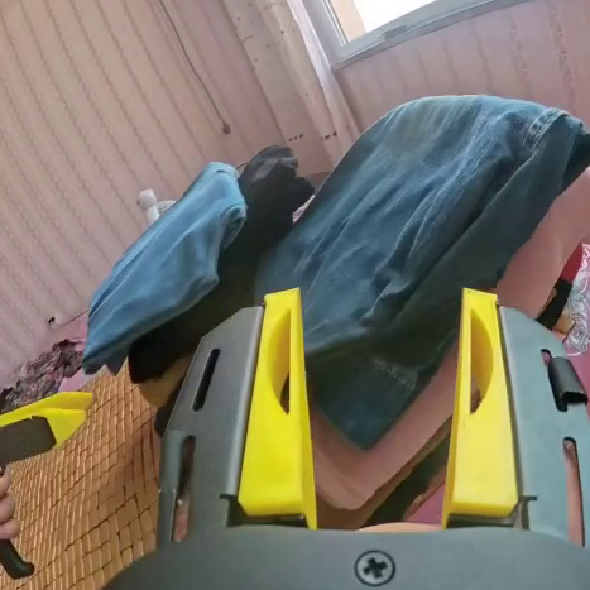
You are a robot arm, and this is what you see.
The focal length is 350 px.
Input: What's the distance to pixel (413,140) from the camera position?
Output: Pixel (413,140) sits about 30.5 cm away.
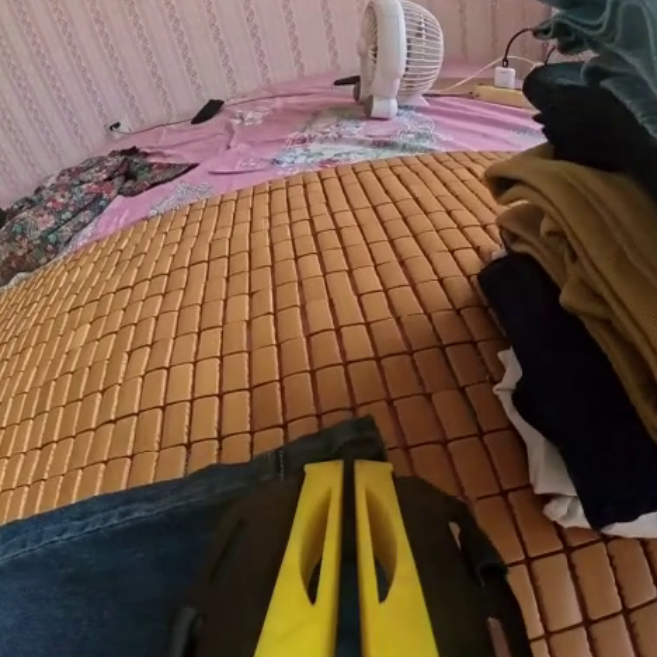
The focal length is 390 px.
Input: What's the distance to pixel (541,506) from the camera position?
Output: Pixel (541,506) sits about 17.4 cm away.
